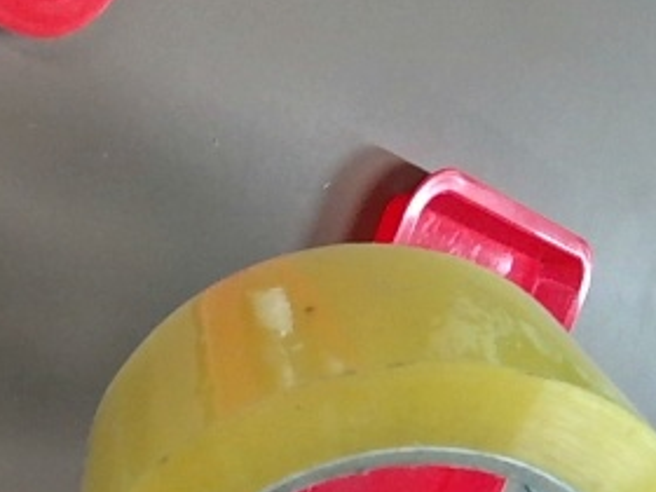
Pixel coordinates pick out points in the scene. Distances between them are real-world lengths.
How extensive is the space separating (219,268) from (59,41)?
152 millimetres

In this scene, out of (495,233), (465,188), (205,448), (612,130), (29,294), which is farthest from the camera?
(612,130)

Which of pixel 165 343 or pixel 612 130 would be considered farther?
pixel 612 130

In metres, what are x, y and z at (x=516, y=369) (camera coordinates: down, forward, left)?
(0.018, 0.137, -0.027)

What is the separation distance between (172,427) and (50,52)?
0.836ft

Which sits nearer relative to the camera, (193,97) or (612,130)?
(193,97)

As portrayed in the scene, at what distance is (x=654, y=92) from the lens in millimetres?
785

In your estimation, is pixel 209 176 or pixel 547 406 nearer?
pixel 547 406

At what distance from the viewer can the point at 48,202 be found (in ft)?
1.221

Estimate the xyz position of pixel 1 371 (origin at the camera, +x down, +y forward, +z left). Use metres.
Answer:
(0.054, 0.377, 0.142)

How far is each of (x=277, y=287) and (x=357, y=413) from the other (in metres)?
0.034

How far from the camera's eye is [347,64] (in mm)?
494

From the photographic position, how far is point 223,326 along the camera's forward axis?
0.154 m

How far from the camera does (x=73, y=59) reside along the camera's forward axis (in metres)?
0.362

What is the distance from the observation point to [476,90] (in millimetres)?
592

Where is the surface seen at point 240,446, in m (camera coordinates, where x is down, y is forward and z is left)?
(0.030, 0.133, 0.013)

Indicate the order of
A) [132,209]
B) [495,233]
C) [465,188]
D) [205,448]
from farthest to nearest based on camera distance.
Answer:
[495,233] → [465,188] → [132,209] → [205,448]

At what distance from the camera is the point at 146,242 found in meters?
0.421

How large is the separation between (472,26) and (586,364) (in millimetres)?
443

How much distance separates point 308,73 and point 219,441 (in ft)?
1.176

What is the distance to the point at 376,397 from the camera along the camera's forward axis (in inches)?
5.27

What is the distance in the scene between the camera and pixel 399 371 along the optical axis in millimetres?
133

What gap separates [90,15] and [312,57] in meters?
0.164
